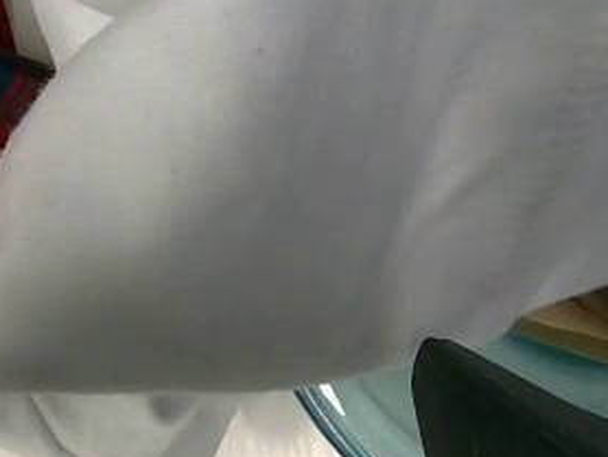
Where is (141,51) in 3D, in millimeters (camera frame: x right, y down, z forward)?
(-22, -24, 116)

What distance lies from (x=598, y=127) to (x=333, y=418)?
4.01 inches

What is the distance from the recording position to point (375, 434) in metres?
0.215

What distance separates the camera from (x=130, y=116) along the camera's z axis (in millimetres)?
115

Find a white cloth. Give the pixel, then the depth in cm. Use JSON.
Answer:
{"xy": [390, 64], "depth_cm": 13.2}

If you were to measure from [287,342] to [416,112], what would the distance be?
4.2 centimetres

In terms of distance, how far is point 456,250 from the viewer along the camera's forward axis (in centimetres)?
15.0

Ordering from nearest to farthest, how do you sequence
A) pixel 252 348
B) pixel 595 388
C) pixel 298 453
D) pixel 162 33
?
pixel 162 33
pixel 252 348
pixel 595 388
pixel 298 453

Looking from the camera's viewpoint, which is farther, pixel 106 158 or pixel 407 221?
pixel 407 221

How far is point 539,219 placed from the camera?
0.155 m

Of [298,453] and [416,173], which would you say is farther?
[298,453]

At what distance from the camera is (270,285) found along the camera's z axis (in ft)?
0.440

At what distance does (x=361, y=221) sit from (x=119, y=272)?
41 millimetres

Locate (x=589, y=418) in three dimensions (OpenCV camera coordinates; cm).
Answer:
(3.5, 2.3, 11.0)

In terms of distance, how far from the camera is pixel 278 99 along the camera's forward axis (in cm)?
12.1

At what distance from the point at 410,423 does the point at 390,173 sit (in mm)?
93

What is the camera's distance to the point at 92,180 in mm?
115

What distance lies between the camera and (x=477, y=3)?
0.137 m
